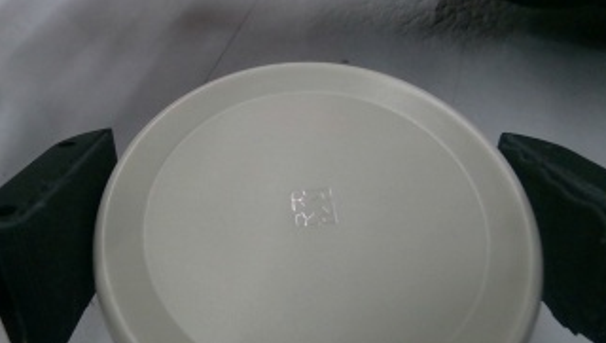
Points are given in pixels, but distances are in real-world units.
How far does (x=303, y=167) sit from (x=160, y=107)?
9.1cm

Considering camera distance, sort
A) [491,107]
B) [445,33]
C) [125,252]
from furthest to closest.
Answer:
[445,33], [491,107], [125,252]

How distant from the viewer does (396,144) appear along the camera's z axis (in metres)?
0.08

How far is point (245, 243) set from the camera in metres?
0.07

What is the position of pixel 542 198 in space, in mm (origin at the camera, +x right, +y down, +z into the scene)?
(44, 5, 79)

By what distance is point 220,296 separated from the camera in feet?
0.21

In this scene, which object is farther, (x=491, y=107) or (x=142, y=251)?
(x=491, y=107)

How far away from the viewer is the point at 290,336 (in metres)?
0.06

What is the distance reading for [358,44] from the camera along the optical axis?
0.18 m

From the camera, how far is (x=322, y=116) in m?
0.09

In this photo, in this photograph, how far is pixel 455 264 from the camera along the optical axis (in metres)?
0.07

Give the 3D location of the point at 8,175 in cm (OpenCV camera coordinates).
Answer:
(-9.8, 0.1, 13.1)

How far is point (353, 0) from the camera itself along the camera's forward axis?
192 millimetres

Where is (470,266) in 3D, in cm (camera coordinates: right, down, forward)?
(2.8, 1.6, 7.0)

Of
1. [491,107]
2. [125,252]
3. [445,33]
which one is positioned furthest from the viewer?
[445,33]

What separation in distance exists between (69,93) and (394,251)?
0.452ft

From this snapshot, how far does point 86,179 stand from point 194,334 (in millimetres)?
36

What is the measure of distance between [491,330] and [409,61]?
131 mm

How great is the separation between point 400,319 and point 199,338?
0.03 meters

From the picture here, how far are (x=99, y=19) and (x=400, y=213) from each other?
0.526 ft

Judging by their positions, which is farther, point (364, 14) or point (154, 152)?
point (364, 14)

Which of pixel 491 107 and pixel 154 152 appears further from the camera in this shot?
pixel 491 107

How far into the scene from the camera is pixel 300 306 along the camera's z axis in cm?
6.5
